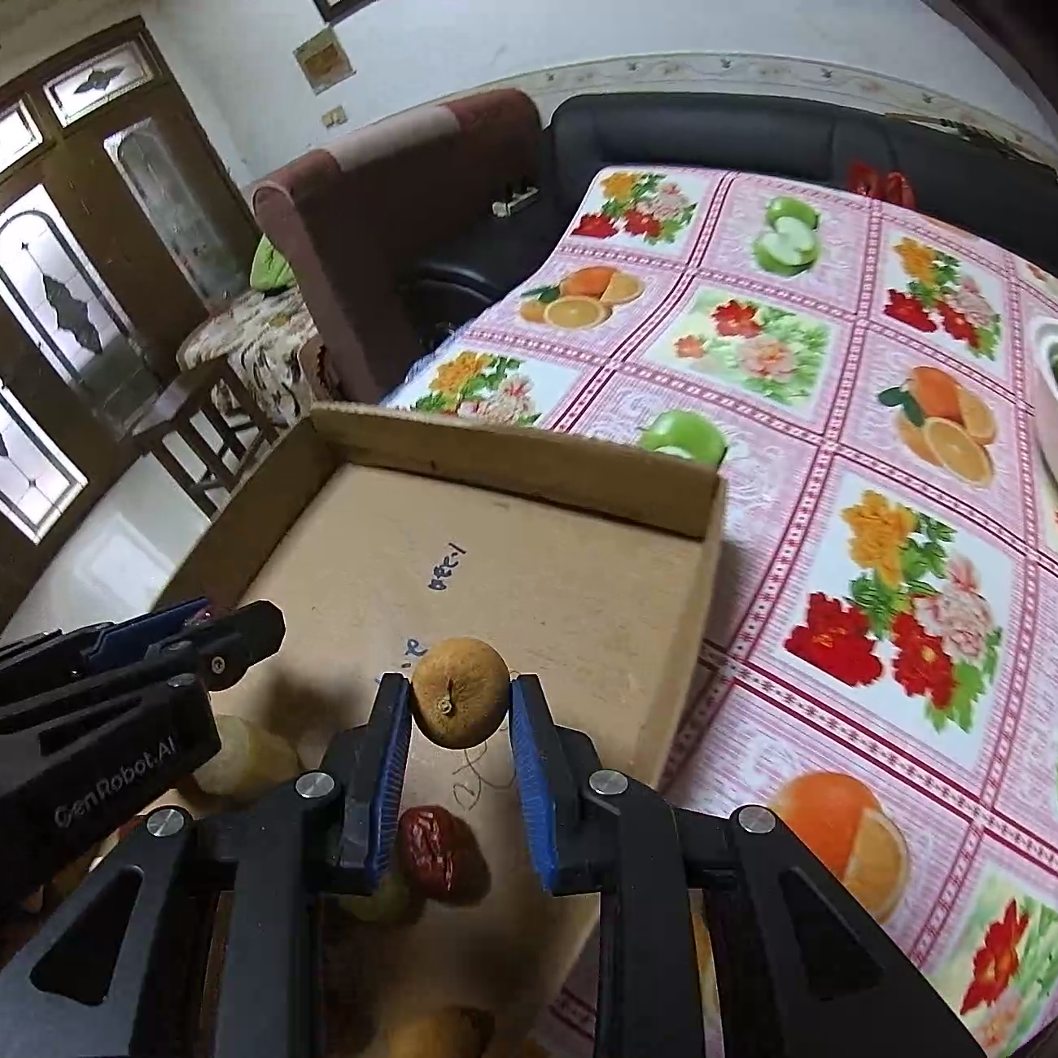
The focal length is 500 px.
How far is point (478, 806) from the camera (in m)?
0.146
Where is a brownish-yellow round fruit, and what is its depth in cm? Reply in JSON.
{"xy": [461, 692], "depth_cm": 11.1}
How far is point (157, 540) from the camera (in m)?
1.927
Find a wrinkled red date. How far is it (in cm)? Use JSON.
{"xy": [443, 851], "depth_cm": 12.7}
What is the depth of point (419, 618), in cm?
19.4
